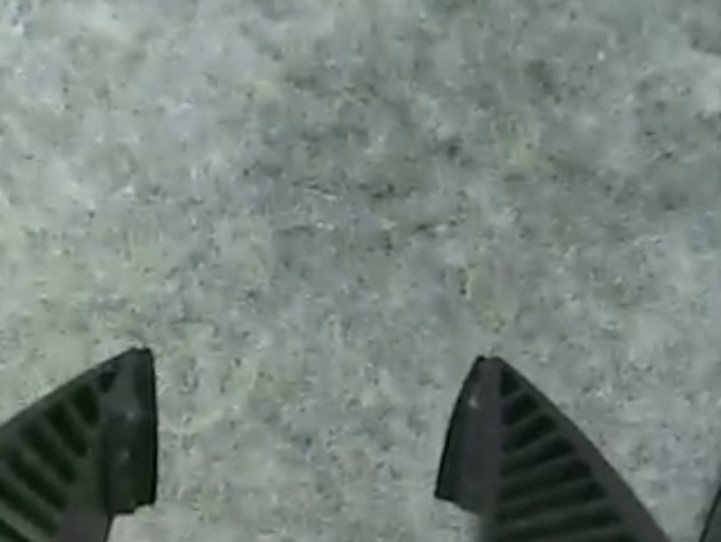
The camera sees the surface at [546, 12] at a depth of 17.7 cm.
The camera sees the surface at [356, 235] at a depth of 17.6 cm.
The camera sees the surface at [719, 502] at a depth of 18.7 cm.
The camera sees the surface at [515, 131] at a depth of 17.8 cm.
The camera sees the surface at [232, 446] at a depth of 17.6 cm.
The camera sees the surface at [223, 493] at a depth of 17.6 cm.
